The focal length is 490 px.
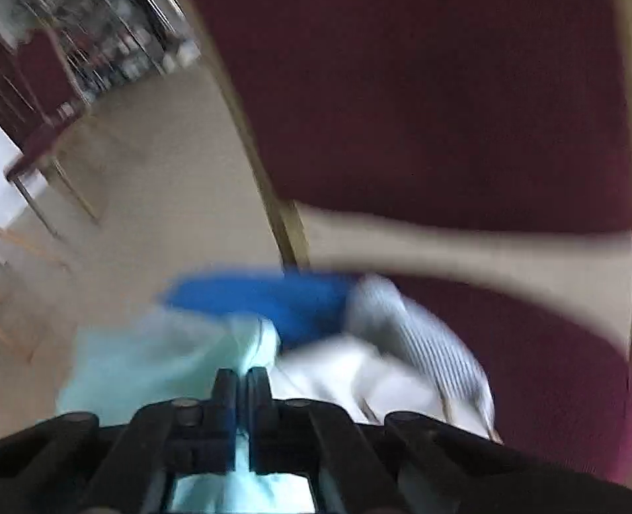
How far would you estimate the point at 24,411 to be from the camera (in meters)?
1.29

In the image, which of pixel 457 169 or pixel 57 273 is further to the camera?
pixel 57 273

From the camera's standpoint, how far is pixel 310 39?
1.091 feet

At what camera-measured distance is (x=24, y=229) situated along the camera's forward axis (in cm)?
242.5

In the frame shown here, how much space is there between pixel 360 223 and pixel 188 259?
3.720 ft

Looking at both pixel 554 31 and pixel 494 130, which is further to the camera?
pixel 494 130

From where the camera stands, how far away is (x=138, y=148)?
7.841 ft

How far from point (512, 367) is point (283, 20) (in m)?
0.29

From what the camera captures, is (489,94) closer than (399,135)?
Yes

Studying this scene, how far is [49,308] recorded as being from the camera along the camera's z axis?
1.67 meters

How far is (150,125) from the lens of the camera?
8.472ft

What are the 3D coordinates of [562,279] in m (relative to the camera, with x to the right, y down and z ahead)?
(0.177, 0.015, 0.320)

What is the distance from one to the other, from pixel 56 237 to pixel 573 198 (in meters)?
2.30

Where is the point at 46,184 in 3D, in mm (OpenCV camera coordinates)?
(-1685, -466, 2752)

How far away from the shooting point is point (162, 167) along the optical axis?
206.3 centimetres

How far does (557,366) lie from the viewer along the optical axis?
0.967 feet
